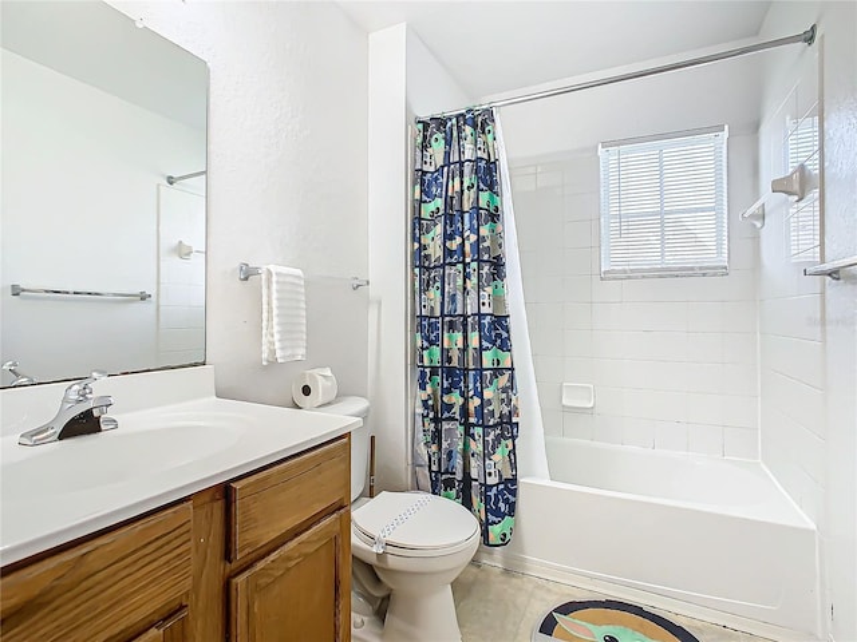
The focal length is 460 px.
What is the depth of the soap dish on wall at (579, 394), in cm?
266.0
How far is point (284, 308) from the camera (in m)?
1.55
